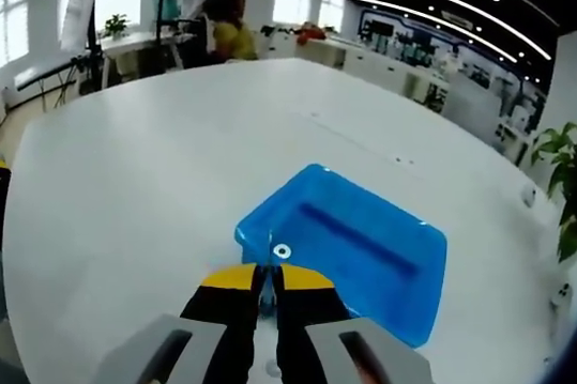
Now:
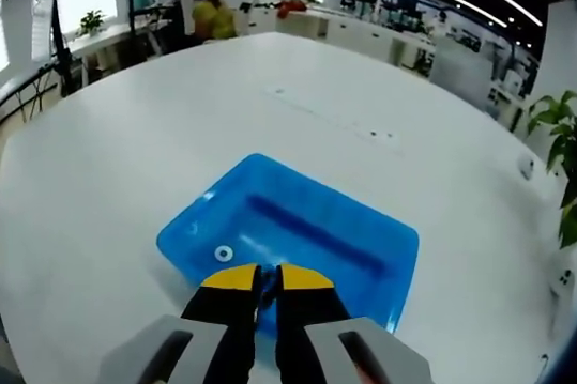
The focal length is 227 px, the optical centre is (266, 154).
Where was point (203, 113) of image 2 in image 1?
[246, 127]
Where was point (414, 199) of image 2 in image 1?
[434, 216]
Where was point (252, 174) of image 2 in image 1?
[308, 184]
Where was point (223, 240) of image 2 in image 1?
[279, 240]
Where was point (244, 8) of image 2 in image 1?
[265, 31]
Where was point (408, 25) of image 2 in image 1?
[421, 59]
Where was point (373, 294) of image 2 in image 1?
[407, 291]
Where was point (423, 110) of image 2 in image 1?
[438, 142]
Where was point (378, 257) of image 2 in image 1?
[410, 259]
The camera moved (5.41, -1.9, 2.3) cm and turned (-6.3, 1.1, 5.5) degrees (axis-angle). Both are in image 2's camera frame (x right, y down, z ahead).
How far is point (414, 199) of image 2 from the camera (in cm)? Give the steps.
In image 1: (434, 216)
Lens distortion: too large to triangulate
Depth ≈ 23.9 cm
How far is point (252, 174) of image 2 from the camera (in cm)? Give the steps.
In image 1: (308, 184)
Lens distortion: small
With the camera's turn undone = (308, 184) rotated by (6.3, -1.1, -5.5) degrees = (305, 155)
Parallax in x = 305 − 252 = 53 px
Pixels from centre = 305 − 266 = 39 px
Depth = (focal length × move right − pixels from centre × move ahead) ÷ parallax = (227 × 5.41 − 39 × 2.3) ÷ 53 = (1228.07 − 89.7) ÷ 53 = 1138.37 ÷ 53 = 21.5 cm
